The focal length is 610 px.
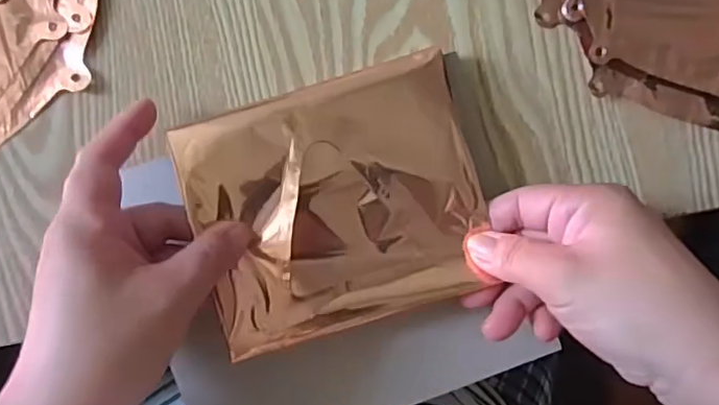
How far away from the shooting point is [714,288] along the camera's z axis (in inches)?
9.60

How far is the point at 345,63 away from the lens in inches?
12.59

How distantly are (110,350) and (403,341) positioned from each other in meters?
0.15

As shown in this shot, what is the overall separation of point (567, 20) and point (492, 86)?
5.2cm

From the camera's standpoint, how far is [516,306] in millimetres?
300

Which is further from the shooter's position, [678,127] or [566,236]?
[678,127]

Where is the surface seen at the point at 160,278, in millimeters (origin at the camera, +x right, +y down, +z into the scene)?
(-83, 31, 249)

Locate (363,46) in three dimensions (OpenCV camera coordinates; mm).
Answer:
(2, -82, 321)

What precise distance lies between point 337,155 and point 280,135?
30 mm

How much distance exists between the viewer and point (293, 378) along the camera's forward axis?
323 millimetres

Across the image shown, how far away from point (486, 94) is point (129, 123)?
181 millimetres

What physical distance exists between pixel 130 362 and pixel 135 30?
0.17 metres

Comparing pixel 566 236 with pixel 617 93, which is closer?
pixel 566 236

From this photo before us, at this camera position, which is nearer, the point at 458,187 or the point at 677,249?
the point at 677,249

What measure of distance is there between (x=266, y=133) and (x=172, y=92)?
0.06 m

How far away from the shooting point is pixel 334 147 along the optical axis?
299 millimetres

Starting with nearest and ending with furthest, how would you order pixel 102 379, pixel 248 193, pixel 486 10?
pixel 102 379 < pixel 248 193 < pixel 486 10

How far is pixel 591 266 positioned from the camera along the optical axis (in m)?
0.25

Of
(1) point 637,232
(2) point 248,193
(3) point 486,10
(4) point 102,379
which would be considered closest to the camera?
(4) point 102,379

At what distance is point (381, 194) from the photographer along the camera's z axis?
0.31 metres

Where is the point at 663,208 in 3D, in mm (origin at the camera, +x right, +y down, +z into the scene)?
(161, 3, 333)

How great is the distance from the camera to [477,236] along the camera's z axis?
301mm

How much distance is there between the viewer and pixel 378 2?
0.32 m
